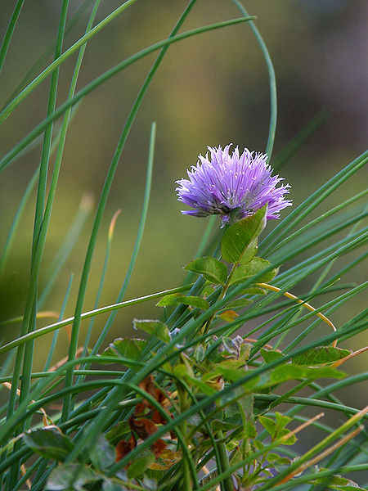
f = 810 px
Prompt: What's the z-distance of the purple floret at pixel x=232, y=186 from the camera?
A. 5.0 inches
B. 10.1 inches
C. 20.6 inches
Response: B

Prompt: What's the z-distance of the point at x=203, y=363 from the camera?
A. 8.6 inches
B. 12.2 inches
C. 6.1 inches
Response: A

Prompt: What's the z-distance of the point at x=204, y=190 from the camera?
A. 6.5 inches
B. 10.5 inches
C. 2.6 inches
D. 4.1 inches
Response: B

